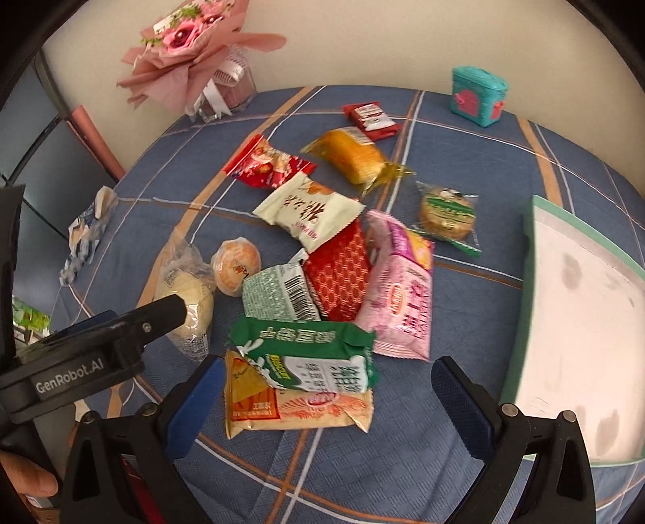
How far is it from the point at (428, 98) over to the point at (215, 95) in centimeters? Round it.
=> ~39 cm
distance camera the point at (410, 467)
Answer in centimeters. Round it.
=> 13 cm from the camera.
which one is more distant the point at (506, 395) or the point at (434, 186)
=> The point at (434, 186) is farther.
How far off is the point at (324, 418) from whoever took this picture in centimeters? Round it.
=> 13 cm from the camera.
Is the camera closer to the point at (215, 95) than to the point at (482, 255)? (Y/N)
=> N
Please report the distance between the lens and the point at (428, 98). Answer in centimeters. Round it.
=> 32 cm, roughly.
